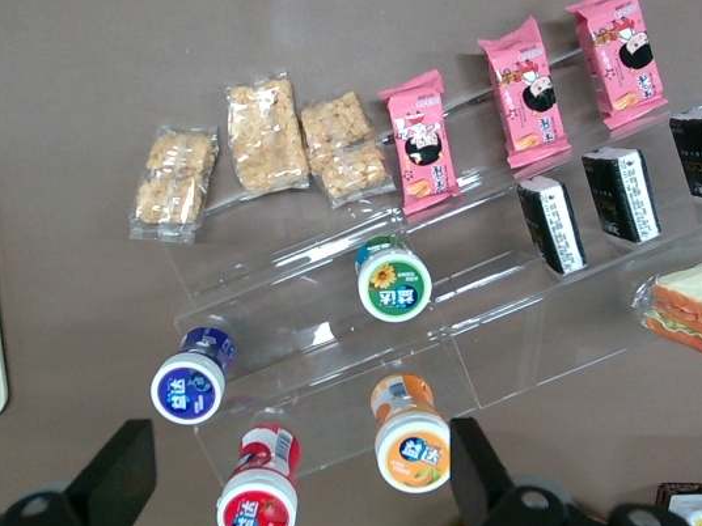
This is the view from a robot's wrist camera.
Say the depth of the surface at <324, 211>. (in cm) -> Approximately 53.6 centimeters.
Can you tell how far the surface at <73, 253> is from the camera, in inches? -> Approximately 21.1 inches.
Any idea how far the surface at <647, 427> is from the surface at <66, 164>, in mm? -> Approximately 725 millimeters.
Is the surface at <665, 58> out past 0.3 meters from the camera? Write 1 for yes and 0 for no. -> 1
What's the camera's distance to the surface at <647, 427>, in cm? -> Approximately 61.2 centimeters.
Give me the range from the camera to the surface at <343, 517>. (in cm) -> Approximately 62.2 centimeters.
